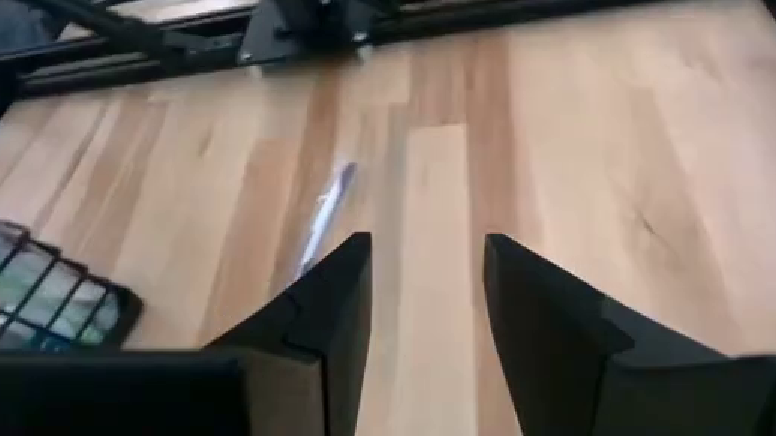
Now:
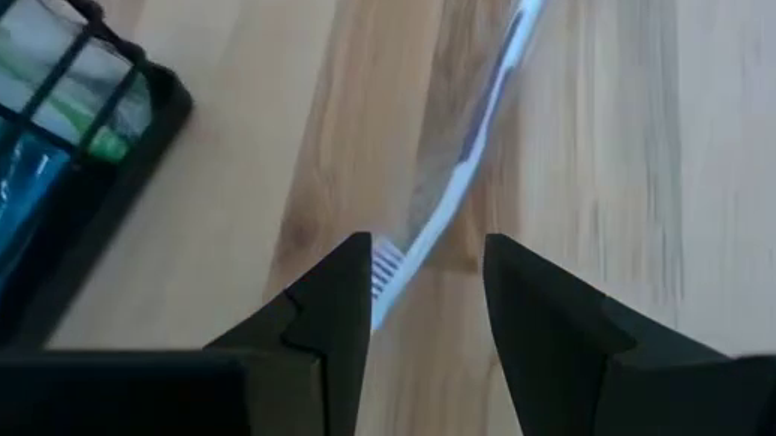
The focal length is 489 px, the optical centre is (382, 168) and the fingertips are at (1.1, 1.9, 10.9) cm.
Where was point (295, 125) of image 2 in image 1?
[199, 309]
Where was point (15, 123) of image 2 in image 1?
[42, 332]
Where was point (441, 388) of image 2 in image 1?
out of view
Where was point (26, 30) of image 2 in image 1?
[52, 285]
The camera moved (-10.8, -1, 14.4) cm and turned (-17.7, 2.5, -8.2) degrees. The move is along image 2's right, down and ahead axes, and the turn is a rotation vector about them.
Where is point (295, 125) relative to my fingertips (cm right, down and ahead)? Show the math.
Same point in image 1: (199, 309)
Lens distortion: small
Without the rotation = (199, 309) rotated by (17.7, -2.5, 8.2) degrees = (173, 127)
Parallax in x = 173 − 295 = -122 px
Pixels from centre = 173 − 382 = -209 px
Depth = (focal length × move right − pixels from centre × move ahead) ÷ parallax = (489 × (-10.8) − (-209) × 14.4) ÷ (-122) = (-5281.2 − (-3009.6)) ÷ (-122) = -2271.6 ÷ (-122) = 18.6 cm
Right of the camera = (x − centre x) × depth ÷ focal length = (295 − 382) × 18.6 ÷ 489 = -3.3 cm
Down from the camera = (y − centre y) × depth ÷ focal length = (125 − 168) × 18.6 ÷ 489 = -1.6 cm
From the fingertips = (right, down, depth) − fingertips = (-3.3, -1.6, 18.6) − (1.1, 1.9, 10.9) = (-4.4, -3.5, 7.7) cm
Would the fingertips close on that exact spot? no
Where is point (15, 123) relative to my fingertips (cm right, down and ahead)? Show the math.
Same point in image 1: (42, 332)
Lens distortion: small
Without the rotation = (42, 332) rotated by (17.7, -2.5, 8.2) degrees = (14, 128)
Parallax in y = 128 − 123 = 5 px, too small to triangulate
Depth ≈ 13.3 cm
Right of the camera = (x − centre x) × depth ÷ focal length = (15 − 382) × 13.3 ÷ 489 = -10.0 cm
Down from the camera = (y − centre y) × depth ÷ focal length = (123 − 168) × 13.3 ÷ 489 = -1.2 cm
From the fingertips = (right, down, depth) − fingertips = (-10.0, -1.2, 13.3) − (1.1, 1.9, 10.9) = (-11.1, -3.1, 2.4) cm
Would the fingertips close on that exact spot? no
